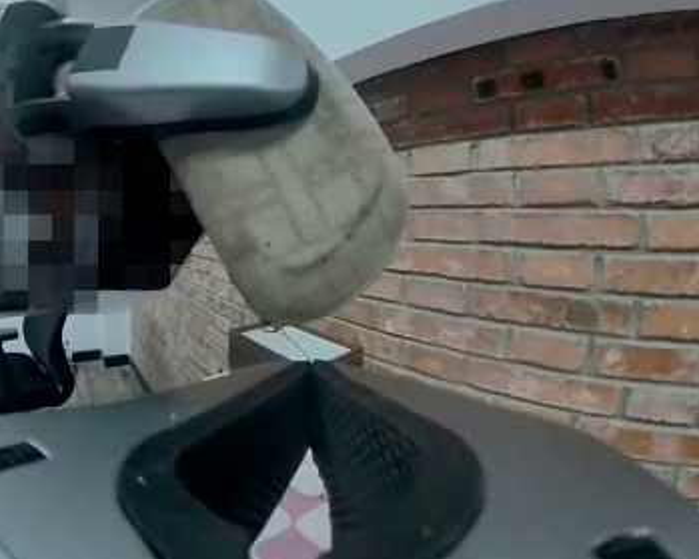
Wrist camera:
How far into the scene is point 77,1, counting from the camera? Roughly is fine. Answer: Point 77,1 sits about 1055 mm away.
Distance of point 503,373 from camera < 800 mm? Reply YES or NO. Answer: YES
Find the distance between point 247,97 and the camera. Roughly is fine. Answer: Its depth is about 77 mm.
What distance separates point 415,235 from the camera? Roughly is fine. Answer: I'd say 536 mm.
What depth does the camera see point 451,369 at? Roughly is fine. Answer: Roughly 514 mm from the viewpoint.
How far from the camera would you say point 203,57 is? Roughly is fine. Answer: 69 mm.
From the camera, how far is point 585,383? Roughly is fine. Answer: I'd estimate 382 mm.
